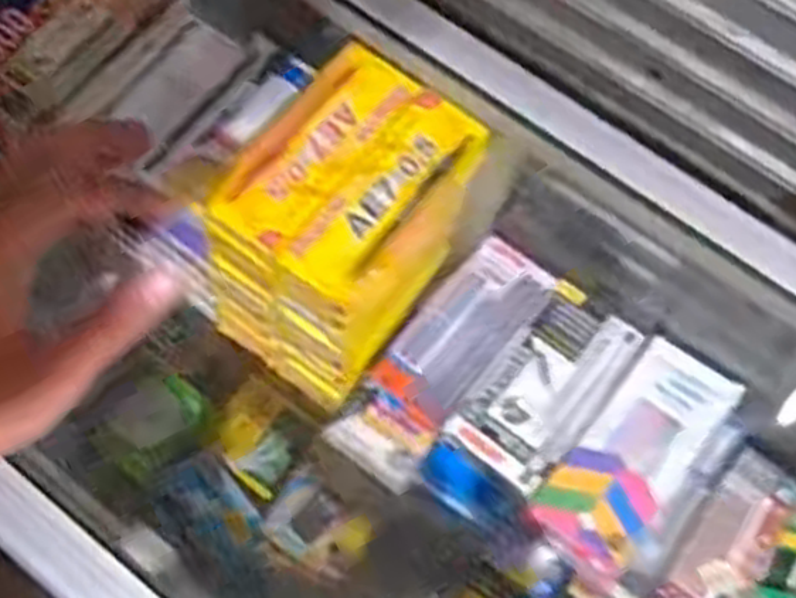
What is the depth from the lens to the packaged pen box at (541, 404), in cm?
65.2
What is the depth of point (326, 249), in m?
0.61
